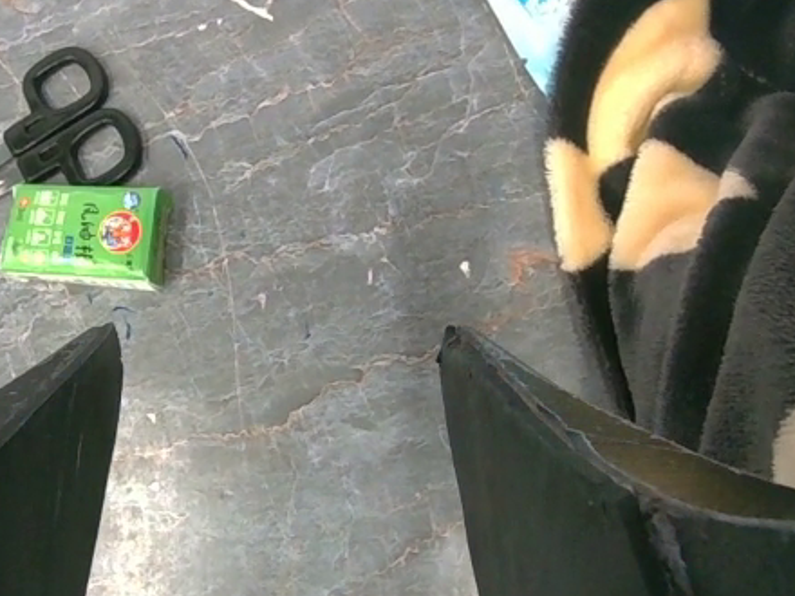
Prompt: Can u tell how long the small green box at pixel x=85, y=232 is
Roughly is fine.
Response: 2in

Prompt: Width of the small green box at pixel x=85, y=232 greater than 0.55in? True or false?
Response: true

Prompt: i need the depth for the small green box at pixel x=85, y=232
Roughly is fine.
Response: 11in

